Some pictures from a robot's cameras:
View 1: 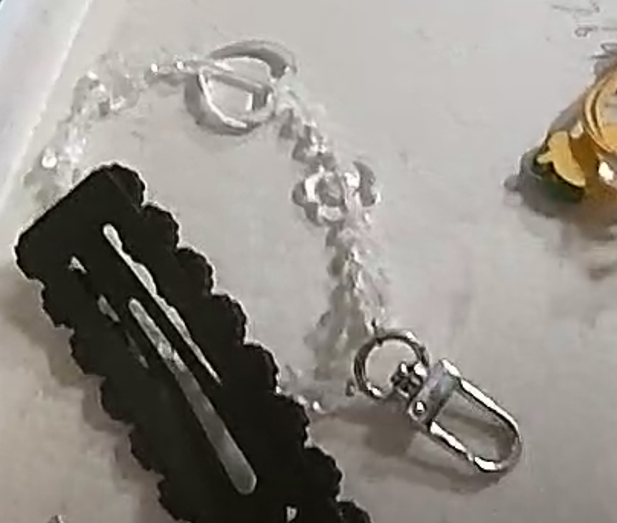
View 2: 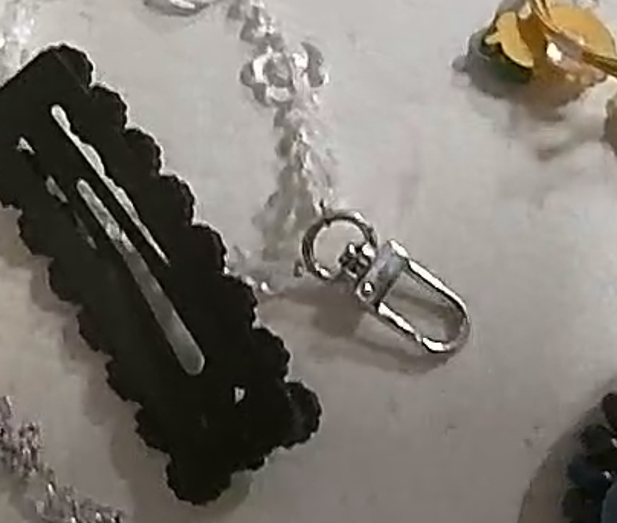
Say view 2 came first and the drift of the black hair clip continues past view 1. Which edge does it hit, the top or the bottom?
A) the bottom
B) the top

A

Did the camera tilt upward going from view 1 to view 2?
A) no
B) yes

A

